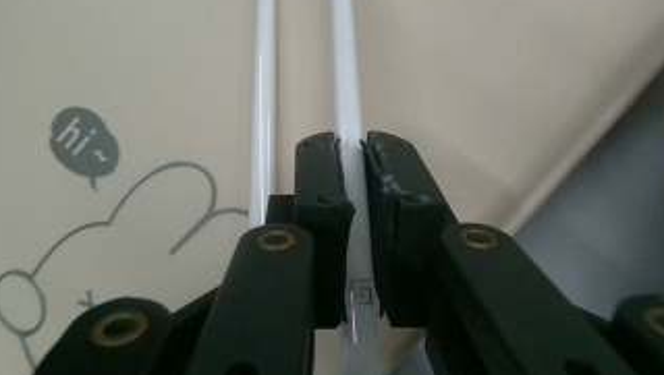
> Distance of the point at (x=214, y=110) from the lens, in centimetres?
13.6 cm
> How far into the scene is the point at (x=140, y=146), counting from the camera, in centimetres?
13.7 cm
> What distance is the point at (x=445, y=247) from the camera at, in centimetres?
7.4 cm
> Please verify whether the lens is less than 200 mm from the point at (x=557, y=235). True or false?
true
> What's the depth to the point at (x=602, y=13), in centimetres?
12.3 cm
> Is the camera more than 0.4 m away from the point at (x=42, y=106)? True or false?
false
